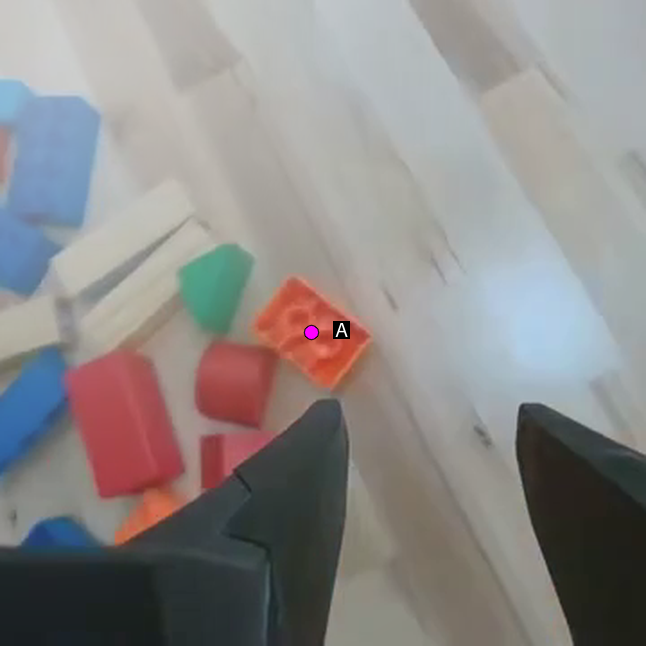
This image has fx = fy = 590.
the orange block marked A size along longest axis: 4.9 cm
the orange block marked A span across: 3.2 cm
